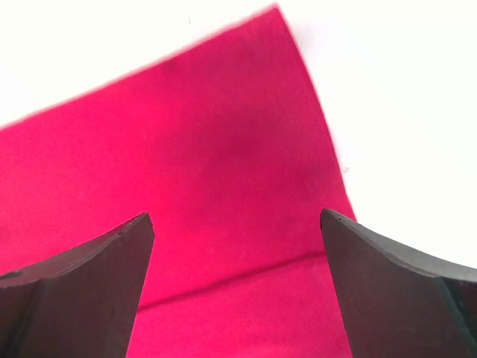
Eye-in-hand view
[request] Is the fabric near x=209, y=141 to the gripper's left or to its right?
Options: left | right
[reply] left
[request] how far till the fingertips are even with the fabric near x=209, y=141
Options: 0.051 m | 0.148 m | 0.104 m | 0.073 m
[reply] 0.073 m
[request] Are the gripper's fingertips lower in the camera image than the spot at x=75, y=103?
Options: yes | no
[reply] yes
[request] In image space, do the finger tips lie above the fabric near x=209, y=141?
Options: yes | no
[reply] no
